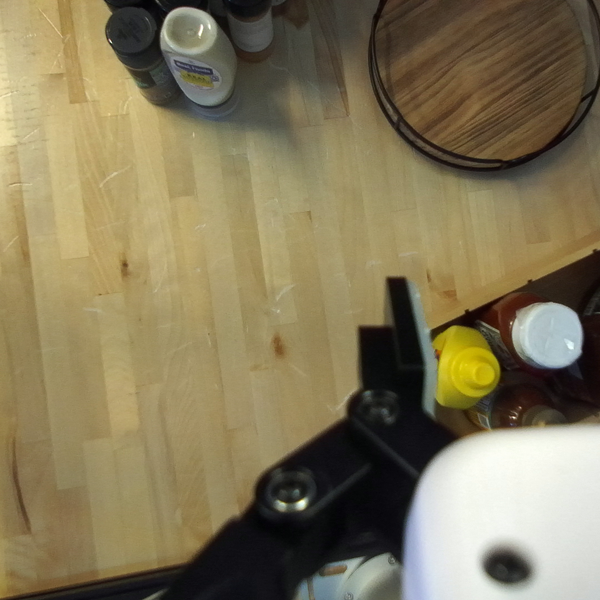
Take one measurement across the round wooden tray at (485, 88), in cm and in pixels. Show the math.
Physical span ≈ 24.2 cm
Edge pixels: (373, 85), (599, 85)
Span in the image = 599 - 373 = 226 px
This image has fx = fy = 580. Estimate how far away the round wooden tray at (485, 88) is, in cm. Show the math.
Distance from the camera = focal length × physical span / span in the image = 580 × 24.2 / 226 = 62.1 cm
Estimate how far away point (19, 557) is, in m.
0.56
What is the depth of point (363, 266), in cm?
60.7
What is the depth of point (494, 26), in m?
0.61
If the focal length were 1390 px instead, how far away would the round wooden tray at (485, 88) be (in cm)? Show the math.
Distance from the camera = focal length × physical span / span in the image = 1390 × 24.2 / 226 = 148.8 cm
